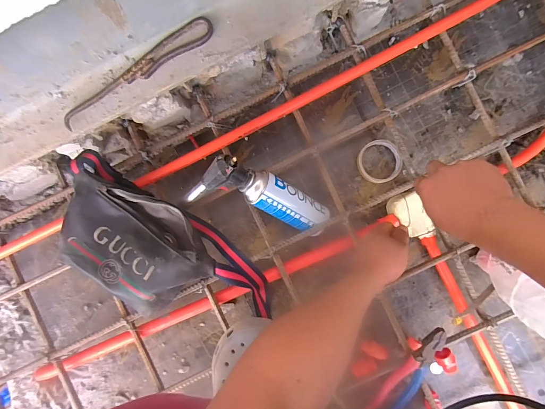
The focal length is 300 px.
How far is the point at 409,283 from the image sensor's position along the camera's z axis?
0.634m

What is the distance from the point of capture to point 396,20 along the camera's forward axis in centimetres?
62.0

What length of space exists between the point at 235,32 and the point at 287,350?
1.450 ft

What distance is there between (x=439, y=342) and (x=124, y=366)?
0.658m

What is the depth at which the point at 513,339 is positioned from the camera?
619mm

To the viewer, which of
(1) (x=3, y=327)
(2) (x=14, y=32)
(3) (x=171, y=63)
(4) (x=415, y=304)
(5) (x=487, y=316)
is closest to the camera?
(2) (x=14, y=32)

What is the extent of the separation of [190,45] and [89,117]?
0.637 ft

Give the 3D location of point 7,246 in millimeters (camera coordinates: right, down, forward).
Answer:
(-561, 89, 641)

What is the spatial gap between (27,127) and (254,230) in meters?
0.435

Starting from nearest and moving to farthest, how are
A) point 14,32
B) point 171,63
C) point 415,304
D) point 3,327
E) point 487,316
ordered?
point 14,32, point 171,63, point 487,316, point 415,304, point 3,327

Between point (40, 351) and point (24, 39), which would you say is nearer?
point (24, 39)

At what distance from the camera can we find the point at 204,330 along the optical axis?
0.667m

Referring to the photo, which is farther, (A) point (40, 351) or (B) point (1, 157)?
(A) point (40, 351)

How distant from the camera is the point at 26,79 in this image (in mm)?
425

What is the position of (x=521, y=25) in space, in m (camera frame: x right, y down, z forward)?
(0.522, -0.376, 0.634)

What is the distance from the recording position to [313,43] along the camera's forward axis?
604 millimetres

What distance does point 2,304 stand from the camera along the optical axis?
0.708 meters

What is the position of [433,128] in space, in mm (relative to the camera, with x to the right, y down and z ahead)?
(337, -159, 636)

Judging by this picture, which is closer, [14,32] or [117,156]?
[14,32]

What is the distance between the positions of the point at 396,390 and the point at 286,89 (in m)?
0.644

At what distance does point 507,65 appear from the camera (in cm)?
63.3

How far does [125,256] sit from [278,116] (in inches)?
14.89

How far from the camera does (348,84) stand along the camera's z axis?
0.637 m
